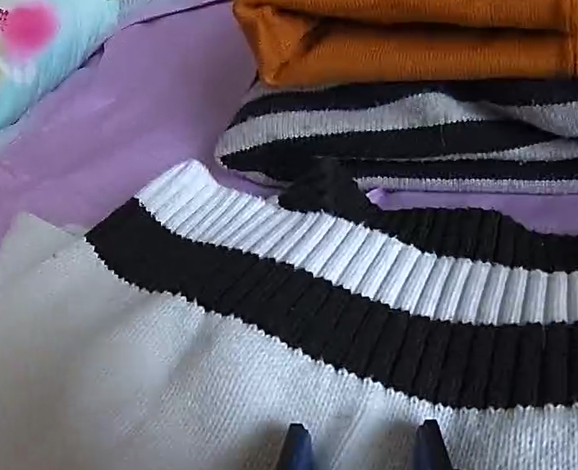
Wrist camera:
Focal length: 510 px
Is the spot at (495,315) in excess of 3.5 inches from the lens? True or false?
True

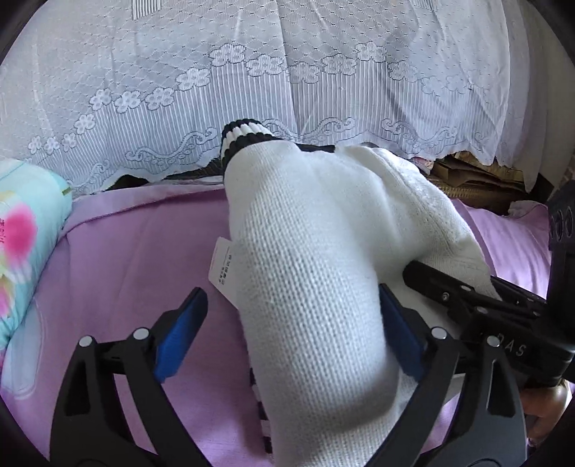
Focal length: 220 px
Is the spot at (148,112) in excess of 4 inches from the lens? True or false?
True

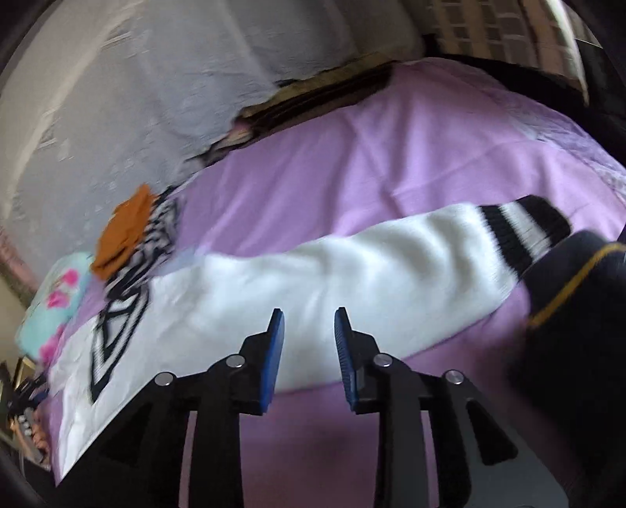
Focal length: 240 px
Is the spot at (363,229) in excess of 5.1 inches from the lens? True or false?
True

